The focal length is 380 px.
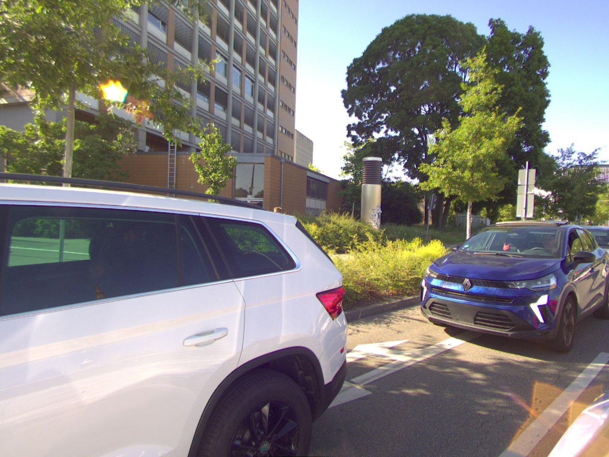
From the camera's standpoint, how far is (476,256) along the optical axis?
17.4ft

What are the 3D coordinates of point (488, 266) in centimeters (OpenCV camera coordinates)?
(231, 46, 483)

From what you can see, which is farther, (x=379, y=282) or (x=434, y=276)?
(x=379, y=282)

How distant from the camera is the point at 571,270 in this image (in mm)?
4874

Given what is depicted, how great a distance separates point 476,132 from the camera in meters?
11.1

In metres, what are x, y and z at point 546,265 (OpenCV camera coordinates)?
(2.97, 0.44, 4.75)

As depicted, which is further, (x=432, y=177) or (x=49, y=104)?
(x=432, y=177)

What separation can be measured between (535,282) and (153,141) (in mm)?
32099

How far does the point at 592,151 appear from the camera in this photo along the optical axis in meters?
28.7

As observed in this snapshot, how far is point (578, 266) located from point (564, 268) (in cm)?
56

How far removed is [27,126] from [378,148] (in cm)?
2870

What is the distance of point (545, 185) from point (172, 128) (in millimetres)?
20575

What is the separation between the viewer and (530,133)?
100 ft

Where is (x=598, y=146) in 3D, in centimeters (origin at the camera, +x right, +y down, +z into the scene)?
(2108, -570, 2774)

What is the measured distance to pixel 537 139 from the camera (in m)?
29.2

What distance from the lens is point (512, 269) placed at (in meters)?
4.66

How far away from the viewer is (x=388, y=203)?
41.4 metres

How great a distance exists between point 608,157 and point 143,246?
34.3 m

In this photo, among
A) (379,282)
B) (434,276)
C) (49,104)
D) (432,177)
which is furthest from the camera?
(432,177)

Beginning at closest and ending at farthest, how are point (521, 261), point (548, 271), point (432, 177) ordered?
point (548, 271)
point (521, 261)
point (432, 177)

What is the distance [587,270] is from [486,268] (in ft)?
5.51

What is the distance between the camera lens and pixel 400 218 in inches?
1687

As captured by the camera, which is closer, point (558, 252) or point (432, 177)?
point (558, 252)
